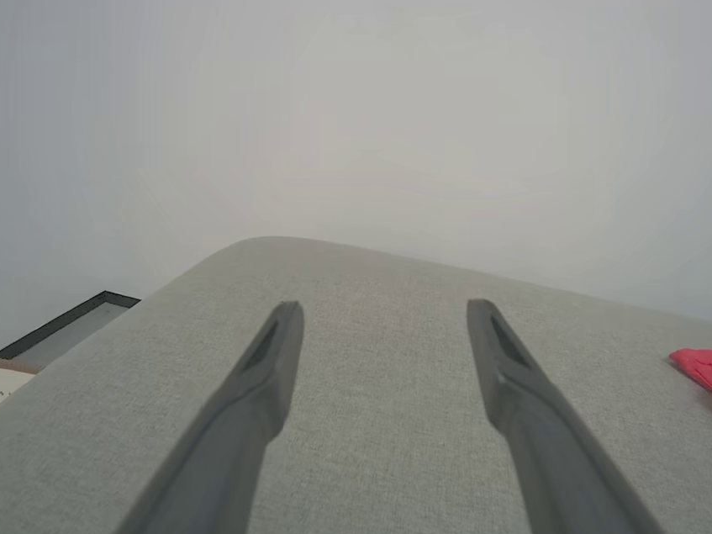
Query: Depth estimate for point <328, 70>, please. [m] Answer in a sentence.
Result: The estimated depth of point <328, 70> from the camera is 0.663 m.
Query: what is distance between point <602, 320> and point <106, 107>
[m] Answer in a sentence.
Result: The straight-line distance between point <602, 320> and point <106, 107> is 0.905 m.
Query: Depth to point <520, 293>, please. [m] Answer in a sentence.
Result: Along the camera's viewing axis, point <520, 293> is 0.478 m out.
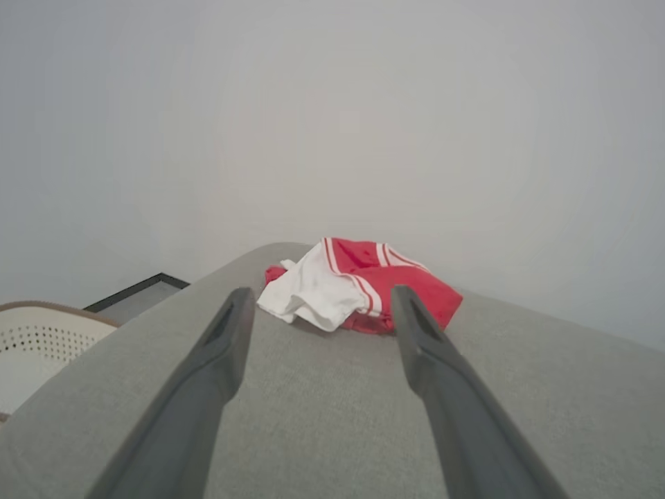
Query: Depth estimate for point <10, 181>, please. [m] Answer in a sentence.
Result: The estimated depth of point <10, 181> from the camera is 0.598 m.
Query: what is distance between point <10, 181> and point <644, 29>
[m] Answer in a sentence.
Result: The straight-line distance between point <10, 181> and point <644, 29> is 1.142 m.
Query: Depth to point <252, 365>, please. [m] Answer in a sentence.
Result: Along the camera's viewing axis, point <252, 365> is 0.316 m out.
